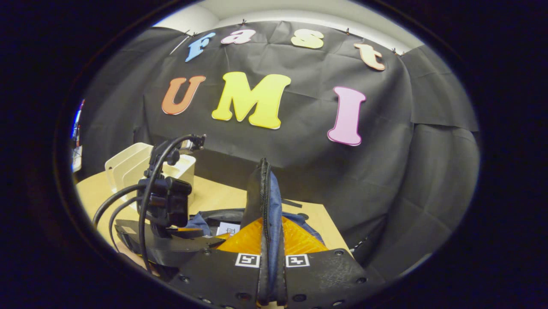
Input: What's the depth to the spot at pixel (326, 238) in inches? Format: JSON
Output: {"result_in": 16.7}
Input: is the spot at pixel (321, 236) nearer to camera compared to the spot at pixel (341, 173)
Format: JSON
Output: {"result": true}
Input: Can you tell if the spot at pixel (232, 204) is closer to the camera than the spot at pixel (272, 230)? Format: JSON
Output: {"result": false}
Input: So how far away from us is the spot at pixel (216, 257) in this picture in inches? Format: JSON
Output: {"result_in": 2.4}
